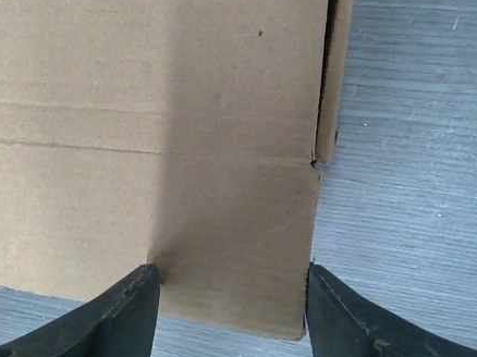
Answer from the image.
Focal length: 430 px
Advance the TCP 7 cm along its approach direction: would it remain short of the brown cardboard box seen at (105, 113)?
No

How far do I need to slide sideways to line up with the brown cardboard box? Answer in a sentence.
Relative to the jaws, the side-to-side position of the brown cardboard box is 3.9 cm left.

